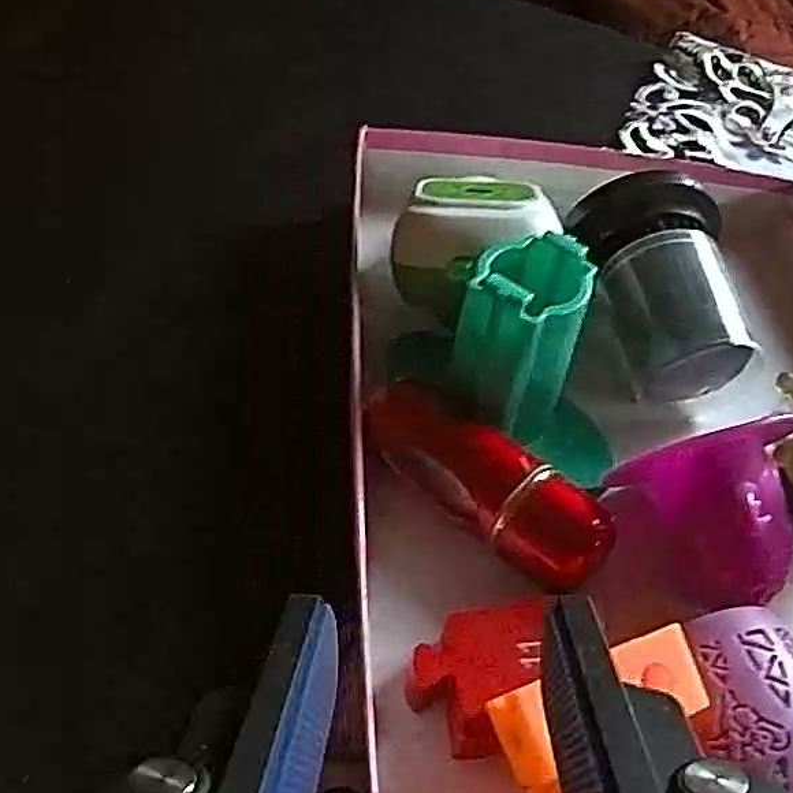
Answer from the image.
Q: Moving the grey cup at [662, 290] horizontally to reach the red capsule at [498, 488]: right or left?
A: left
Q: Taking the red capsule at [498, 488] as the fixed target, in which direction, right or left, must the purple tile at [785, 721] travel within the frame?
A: left
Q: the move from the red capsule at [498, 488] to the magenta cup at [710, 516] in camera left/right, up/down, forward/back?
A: right by 5.3 cm, down by 0.7 cm, back by 0.4 cm
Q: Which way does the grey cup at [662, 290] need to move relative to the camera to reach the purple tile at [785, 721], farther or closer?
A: closer
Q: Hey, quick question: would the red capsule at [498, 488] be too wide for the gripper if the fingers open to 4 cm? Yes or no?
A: no
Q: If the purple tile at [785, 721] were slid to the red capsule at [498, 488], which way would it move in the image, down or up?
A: up
